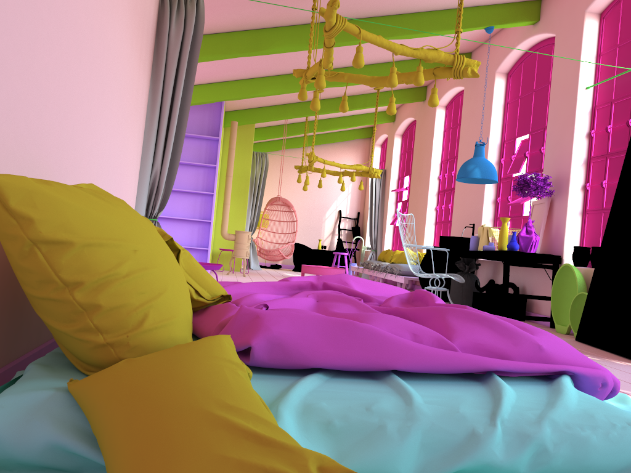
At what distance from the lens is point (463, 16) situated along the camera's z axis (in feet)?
22.7

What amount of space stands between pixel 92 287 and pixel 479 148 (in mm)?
6251

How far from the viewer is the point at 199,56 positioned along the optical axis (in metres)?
6.38

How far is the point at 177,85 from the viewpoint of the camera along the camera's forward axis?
183 inches

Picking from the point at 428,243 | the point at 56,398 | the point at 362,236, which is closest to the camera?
the point at 56,398

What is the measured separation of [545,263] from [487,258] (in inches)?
25.2

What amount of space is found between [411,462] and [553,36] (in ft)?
23.1

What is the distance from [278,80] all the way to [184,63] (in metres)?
4.09

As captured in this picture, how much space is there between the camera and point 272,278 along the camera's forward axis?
33.4 feet

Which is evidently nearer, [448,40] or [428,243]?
[448,40]

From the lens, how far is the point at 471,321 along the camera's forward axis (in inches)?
83.3

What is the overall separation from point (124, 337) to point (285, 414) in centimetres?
49

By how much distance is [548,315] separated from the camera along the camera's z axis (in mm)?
6298

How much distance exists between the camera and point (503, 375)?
2.02 metres

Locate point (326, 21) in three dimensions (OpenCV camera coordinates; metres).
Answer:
(0.08, -1.73, 4.27)

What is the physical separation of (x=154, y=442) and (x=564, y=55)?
6.79 m

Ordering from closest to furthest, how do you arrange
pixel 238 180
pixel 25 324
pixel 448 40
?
pixel 25 324
pixel 448 40
pixel 238 180

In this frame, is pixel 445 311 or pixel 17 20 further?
pixel 445 311

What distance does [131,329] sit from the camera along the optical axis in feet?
5.05

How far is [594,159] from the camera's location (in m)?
6.06

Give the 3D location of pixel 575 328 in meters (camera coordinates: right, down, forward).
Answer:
(2.57, 0.85, 5.40)

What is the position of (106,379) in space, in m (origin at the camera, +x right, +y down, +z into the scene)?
(-0.52, 0.34, 1.35)

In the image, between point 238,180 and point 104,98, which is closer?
point 104,98
